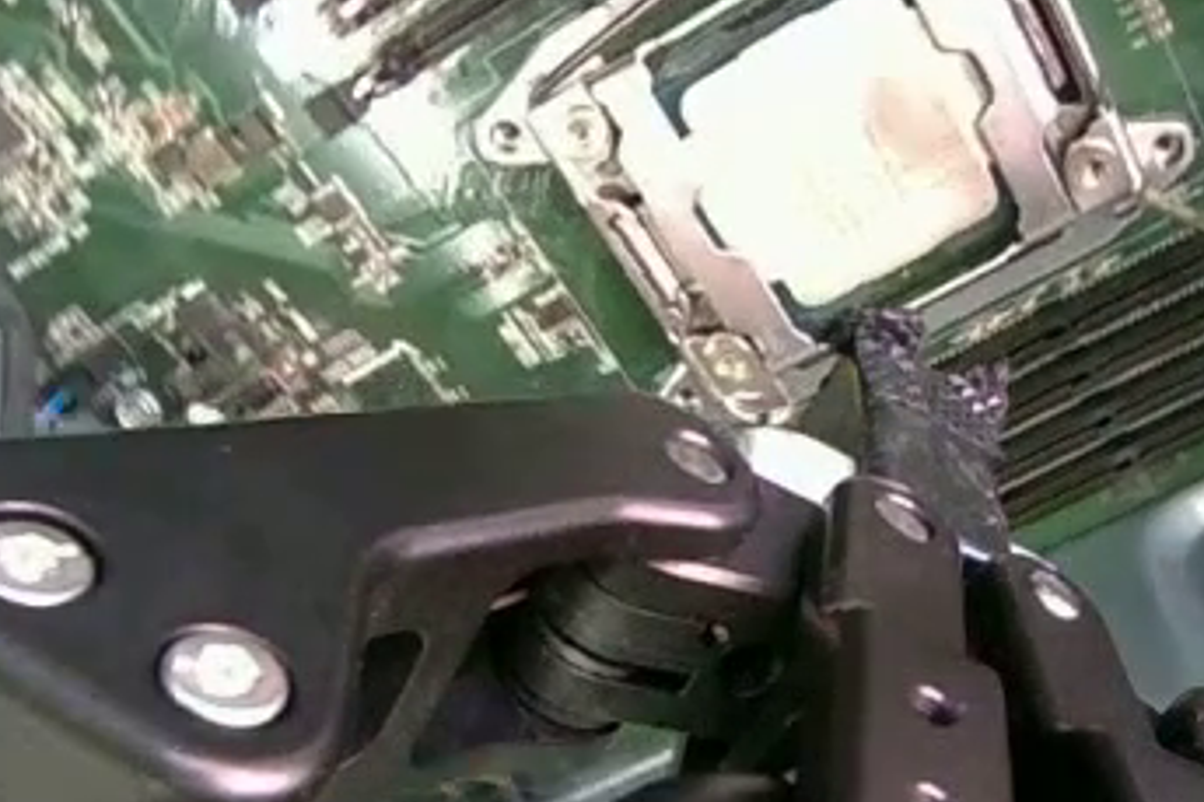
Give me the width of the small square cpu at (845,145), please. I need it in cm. 4.7cm.
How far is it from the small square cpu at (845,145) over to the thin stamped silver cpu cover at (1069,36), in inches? 1.5in.
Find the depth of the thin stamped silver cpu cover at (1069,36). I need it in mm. 214mm.
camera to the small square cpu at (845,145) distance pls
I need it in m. 0.221m.
